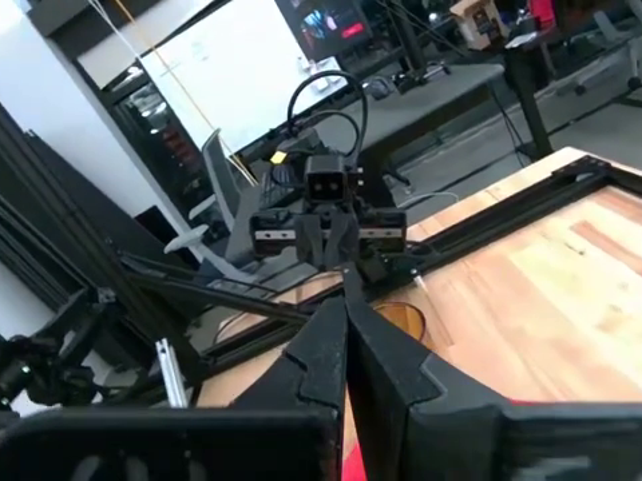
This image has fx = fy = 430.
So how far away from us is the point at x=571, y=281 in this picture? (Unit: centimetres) Close to 53.0 centimetres.
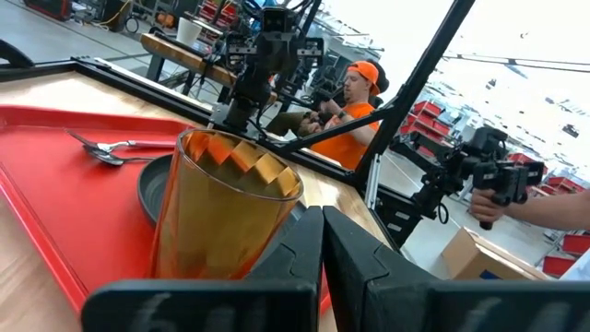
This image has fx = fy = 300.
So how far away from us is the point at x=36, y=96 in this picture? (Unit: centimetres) Close to 48.7 centimetres.
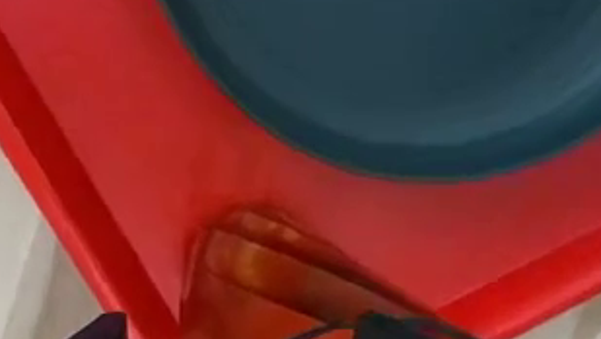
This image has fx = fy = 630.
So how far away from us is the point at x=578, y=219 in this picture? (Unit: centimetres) Close to 34.2 centimetres.
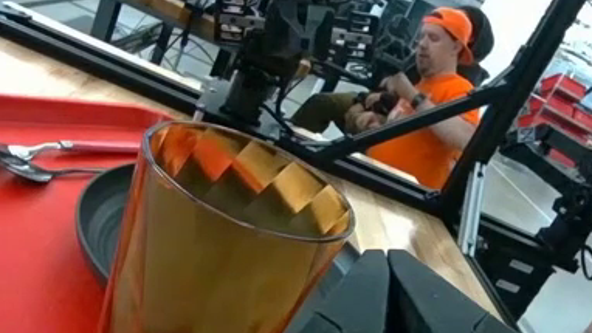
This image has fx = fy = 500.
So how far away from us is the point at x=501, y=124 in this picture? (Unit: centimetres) Close to 77.3 centimetres.
